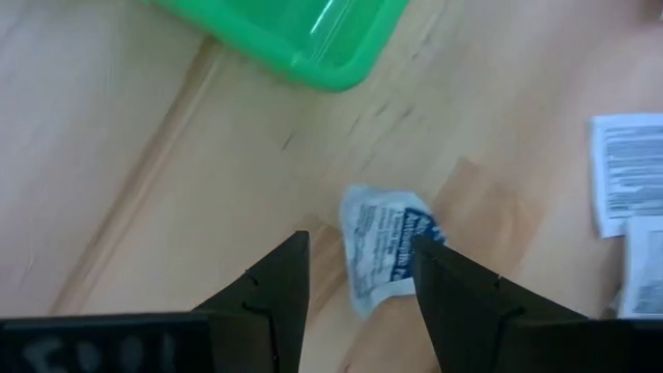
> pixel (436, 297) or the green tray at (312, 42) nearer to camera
pixel (436, 297)
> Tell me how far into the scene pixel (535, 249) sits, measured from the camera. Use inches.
5.3 inches
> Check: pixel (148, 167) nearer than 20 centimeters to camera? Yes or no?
yes
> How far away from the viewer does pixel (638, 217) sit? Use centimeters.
13.3 centimeters
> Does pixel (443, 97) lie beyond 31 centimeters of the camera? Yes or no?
no
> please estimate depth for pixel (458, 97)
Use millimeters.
129 millimeters
